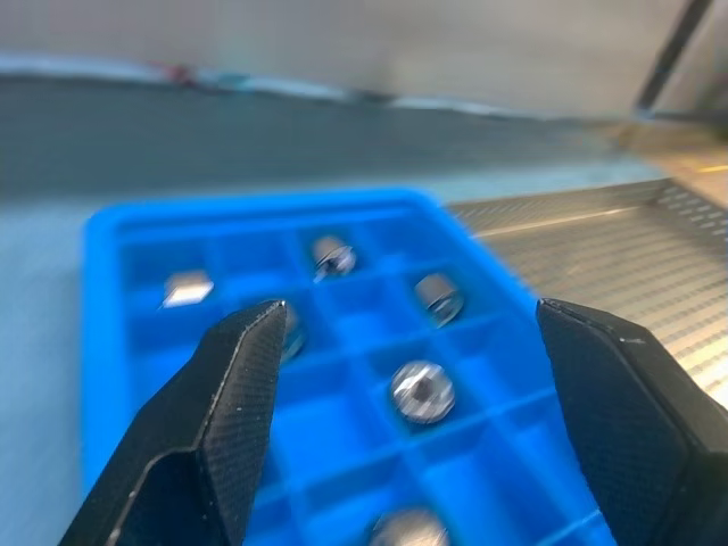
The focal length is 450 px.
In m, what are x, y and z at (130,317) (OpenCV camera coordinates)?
(-0.112, 0.020, 0.211)

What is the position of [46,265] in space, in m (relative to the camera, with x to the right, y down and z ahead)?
(-0.200, -0.007, 0.275)

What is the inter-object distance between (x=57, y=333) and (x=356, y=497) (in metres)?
0.181

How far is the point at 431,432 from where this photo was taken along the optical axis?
219 mm

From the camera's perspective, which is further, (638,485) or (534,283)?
(534,283)

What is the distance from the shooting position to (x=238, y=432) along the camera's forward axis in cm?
7.2

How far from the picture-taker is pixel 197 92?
0.560 m

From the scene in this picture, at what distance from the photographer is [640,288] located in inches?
15.99

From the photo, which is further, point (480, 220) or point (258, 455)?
point (480, 220)

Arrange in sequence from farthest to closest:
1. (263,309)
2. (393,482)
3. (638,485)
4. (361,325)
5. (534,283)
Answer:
(534,283), (361,325), (393,482), (263,309), (638,485)

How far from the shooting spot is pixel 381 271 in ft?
0.957

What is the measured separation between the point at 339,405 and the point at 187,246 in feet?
0.406

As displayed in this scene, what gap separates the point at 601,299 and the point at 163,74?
1.740 feet

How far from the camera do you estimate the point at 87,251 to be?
0.699ft

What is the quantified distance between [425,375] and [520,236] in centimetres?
25.6

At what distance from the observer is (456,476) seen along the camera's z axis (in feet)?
0.697

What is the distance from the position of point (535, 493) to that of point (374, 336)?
0.121 meters

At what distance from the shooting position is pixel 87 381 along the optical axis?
15.8cm

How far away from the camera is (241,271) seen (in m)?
0.270

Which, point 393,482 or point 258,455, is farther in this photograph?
point 393,482

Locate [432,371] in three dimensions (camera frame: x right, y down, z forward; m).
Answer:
(0.036, 0.050, 0.235)

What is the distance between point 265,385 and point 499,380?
0.204m

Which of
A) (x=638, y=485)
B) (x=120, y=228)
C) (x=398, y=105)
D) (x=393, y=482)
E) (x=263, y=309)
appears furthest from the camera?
(x=398, y=105)
